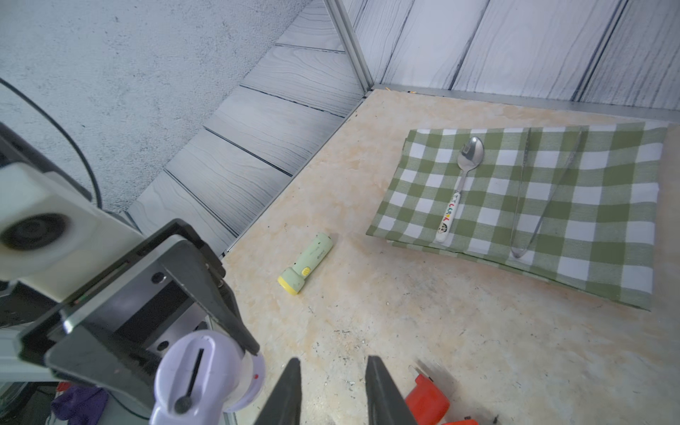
Determine the axial distance between the fingertips and the spoon. Use inches. Leave out the unit.
12.6
Work out how much the end effector should move sideways and vertically to point at the spoon. Use inches. Leave out the unit. Positive means left and up.
[-8.3, 0.5]
